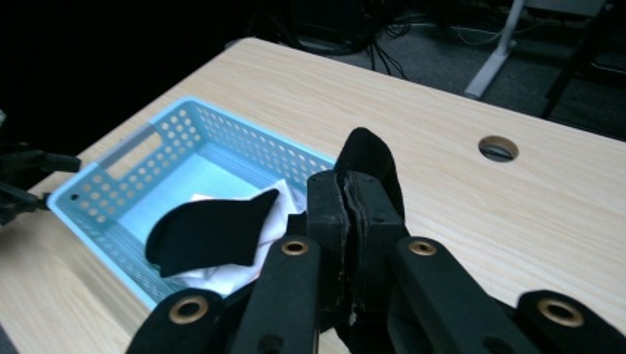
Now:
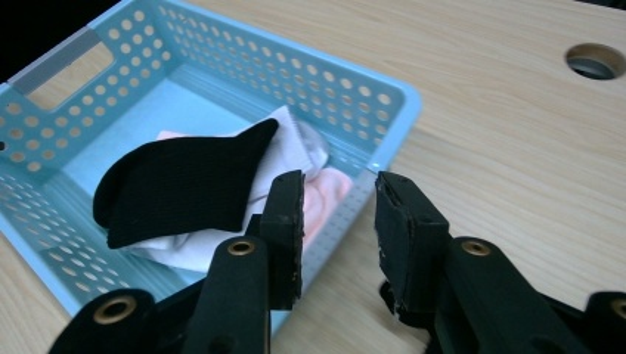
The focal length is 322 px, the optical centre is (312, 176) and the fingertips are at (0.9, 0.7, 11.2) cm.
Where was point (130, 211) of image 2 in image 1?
[175, 251]
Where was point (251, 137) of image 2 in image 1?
[260, 200]
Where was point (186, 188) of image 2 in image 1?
[215, 235]
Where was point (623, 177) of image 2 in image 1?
[509, 230]
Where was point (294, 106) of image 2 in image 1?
[290, 179]
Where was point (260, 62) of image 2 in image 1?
[267, 148]
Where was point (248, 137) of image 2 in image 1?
[258, 201]
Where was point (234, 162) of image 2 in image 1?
[248, 218]
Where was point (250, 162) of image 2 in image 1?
[259, 218]
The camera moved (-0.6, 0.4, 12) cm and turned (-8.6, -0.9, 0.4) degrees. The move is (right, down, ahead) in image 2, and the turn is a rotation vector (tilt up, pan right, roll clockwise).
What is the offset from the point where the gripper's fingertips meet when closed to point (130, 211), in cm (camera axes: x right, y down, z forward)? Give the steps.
In image 1: (175, 251)
Lens distortion: small
Corrected for the turn = (175, 251) rotated by (8.6, 0.9, -0.4) degrees = (184, 202)
Parallax in x = 184 − 130 = 54 px
Pixels from centre = 184 − 312 = -128 px
Depth = (focal length × move right − pixels from centre × move ahead) / parallax = (322 × (-0.6) − (-128) × 12) / 54 = (-193.2 − (-1536)) / 54 = 1342.8 / 54 = 24.9 cm
Right of the camera = (x − centre x) × depth / focal length = (130 − 312) × 24.9 / 322 = -14.1 cm
Down from the camera = (y − centre y) × depth / focal length = (211 − 176) × 24.9 / 322 = 2.7 cm
From the fingertips = (right, down, depth) − fingertips = (-14.1, 2.7, 24.9) − (0.9, 0.7, 11.2) = (-15.0, 2.0, 13.7) cm
If I closed now, would that point be between the fingertips? no
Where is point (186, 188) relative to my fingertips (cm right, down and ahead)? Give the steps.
In image 1: (215, 235)
Lens distortion: small
Corrected for the turn = (215, 235) rotated by (8.6, 0.9, -0.4) degrees = (222, 187)
Parallax in x = 222 − 186 = 36 px
Pixels from centre = 222 − 312 = -90 px
Depth = (focal length × move right − pixels from centre × move ahead) / parallax = (322 × (-0.6) − (-90) × 12) / 36 = (-193.2 − (-1080)) / 36 = 886.8 / 36 = 24.6 cm
Right of the camera = (x − centre x) × depth / focal length = (186 − 312) × 24.6 / 322 = -9.6 cm
Down from the camera = (y − centre y) × depth / focal length = (188 − 176) × 24.6 / 322 = 0.9 cm
From the fingertips = (right, down, depth) − fingertips = (-9.6, 0.9, 24.6) − (0.9, 0.7, 11.2) = (-10.5, 0.2, 13.4) cm
If I closed now, would that point be between the fingertips? no
